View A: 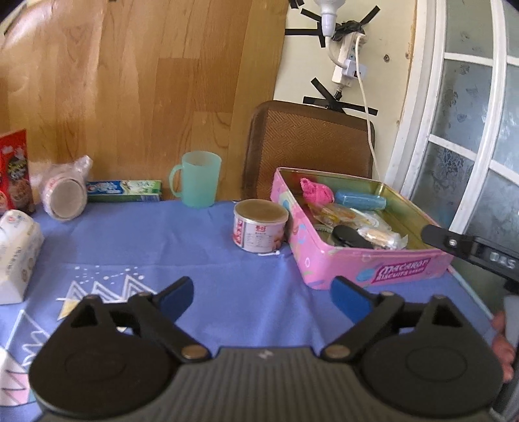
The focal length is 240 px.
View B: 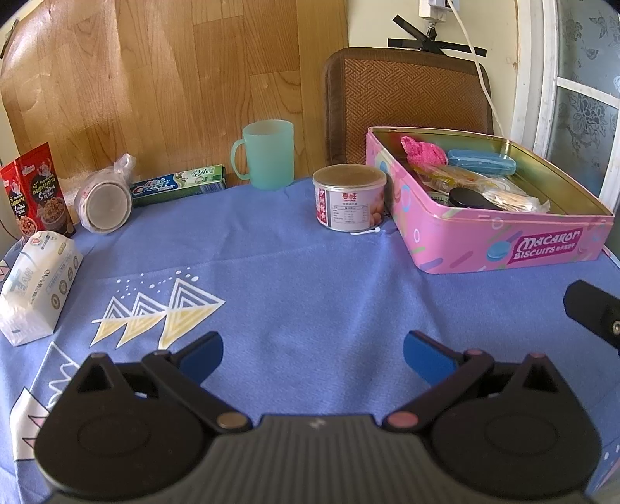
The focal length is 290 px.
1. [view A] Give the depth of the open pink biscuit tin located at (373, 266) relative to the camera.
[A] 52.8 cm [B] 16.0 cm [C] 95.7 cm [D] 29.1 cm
[D] 29.1 cm
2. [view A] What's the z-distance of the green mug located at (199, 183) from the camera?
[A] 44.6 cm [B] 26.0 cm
[A] 44.6 cm
